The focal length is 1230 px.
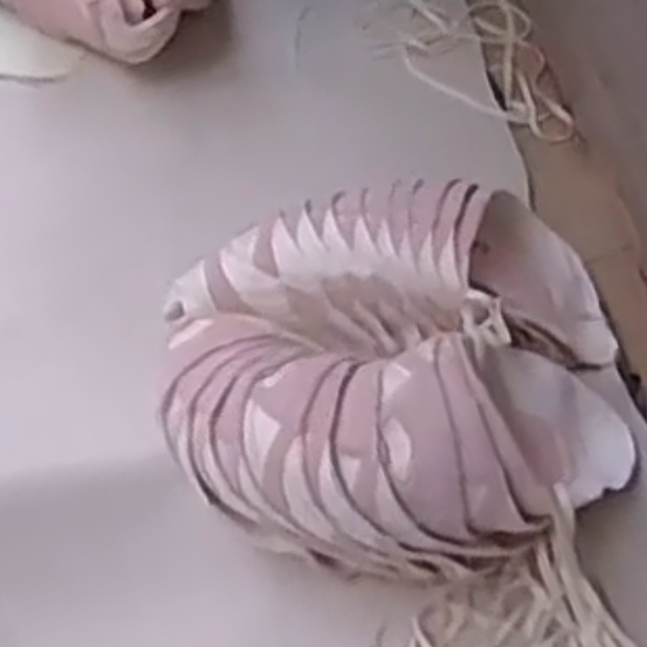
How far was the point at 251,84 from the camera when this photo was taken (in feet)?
4.662

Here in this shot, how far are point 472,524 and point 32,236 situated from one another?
622mm

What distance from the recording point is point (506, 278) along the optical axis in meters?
1.088

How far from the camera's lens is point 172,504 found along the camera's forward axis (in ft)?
3.423

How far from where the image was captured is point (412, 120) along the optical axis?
1334 millimetres

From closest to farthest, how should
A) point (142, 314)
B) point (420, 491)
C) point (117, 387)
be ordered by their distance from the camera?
point (420, 491), point (117, 387), point (142, 314)

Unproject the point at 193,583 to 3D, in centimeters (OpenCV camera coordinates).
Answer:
(-10.5, 21.1, 102.4)

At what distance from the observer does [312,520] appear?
0.899 meters

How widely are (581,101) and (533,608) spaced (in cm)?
58.3

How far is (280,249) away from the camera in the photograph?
104.6cm

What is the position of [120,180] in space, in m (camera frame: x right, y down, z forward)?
(-0.221, -0.157, 1.357)

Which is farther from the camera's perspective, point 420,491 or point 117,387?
point 117,387

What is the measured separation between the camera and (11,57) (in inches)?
57.33

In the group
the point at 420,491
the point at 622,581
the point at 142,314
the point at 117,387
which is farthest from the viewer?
the point at 142,314

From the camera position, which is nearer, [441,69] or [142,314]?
[142,314]

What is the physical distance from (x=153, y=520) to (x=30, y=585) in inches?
4.20

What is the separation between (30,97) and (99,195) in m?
0.174

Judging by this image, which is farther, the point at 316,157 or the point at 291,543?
the point at 316,157

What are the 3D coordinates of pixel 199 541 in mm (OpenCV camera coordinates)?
(-102, 180, 1037)

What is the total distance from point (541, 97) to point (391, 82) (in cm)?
17.0

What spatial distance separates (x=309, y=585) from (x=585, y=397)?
278 mm

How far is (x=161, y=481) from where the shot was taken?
1046mm

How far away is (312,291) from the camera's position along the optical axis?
1.033m
